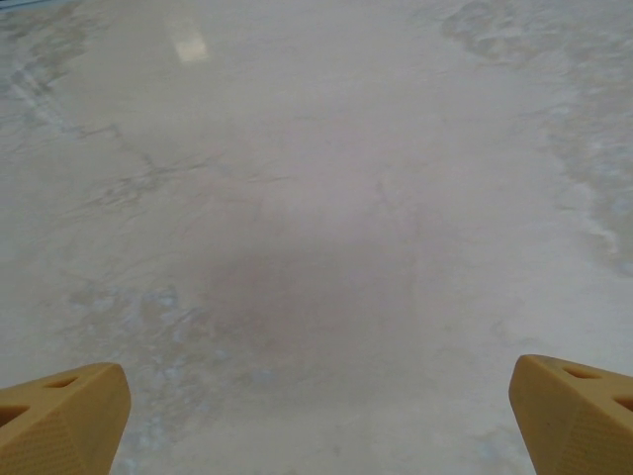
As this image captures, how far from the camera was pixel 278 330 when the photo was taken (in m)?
0.23

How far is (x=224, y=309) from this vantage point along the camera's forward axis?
9.21 inches

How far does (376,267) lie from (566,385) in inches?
6.38

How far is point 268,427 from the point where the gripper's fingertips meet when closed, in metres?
0.13

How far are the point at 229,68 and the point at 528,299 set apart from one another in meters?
0.29

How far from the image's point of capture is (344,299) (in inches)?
9.02

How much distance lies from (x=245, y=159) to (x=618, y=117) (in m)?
0.27

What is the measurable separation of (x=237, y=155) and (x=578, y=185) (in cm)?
23.2

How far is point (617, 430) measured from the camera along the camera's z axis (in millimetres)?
62

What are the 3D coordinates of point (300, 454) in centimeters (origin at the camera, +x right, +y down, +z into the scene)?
(-0.6, 11.2, 19.5)

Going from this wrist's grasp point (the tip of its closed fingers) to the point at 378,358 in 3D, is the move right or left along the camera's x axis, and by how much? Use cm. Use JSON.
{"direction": "right", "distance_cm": 3.5}

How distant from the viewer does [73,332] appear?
237 millimetres

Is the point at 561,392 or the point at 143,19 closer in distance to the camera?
the point at 561,392

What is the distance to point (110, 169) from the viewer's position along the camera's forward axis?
0.962 ft

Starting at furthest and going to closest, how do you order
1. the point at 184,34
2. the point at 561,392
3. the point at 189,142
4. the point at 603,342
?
1. the point at 184,34
2. the point at 189,142
3. the point at 603,342
4. the point at 561,392

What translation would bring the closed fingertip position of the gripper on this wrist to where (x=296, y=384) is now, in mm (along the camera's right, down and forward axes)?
(-10, 47, 117)

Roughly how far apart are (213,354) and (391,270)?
0.381ft

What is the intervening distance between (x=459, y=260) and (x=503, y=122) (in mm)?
117

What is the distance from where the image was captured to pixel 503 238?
235mm

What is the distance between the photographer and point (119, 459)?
0.664ft

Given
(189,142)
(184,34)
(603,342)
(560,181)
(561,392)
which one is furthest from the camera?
(184,34)

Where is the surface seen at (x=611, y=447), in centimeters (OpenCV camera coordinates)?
(5.0, 3.5, 6.4)

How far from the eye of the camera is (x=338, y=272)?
0.24 metres

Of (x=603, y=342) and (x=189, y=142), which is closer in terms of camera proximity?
(x=603, y=342)

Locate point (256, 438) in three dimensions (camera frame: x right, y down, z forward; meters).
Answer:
(-0.029, 0.107, 0.200)

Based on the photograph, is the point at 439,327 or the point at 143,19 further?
the point at 143,19

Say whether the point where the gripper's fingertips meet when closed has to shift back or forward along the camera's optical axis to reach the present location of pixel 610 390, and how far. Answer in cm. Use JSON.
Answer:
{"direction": "back", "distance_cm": 2.3}
